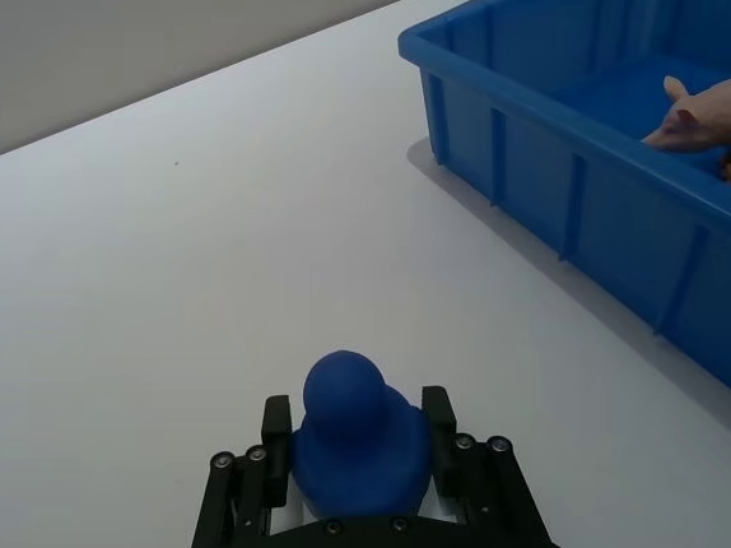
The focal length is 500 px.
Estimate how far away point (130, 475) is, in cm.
18.7
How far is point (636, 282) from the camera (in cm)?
17.9
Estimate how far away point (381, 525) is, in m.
0.119
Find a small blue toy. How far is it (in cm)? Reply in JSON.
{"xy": [354, 423], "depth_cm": 15.0}
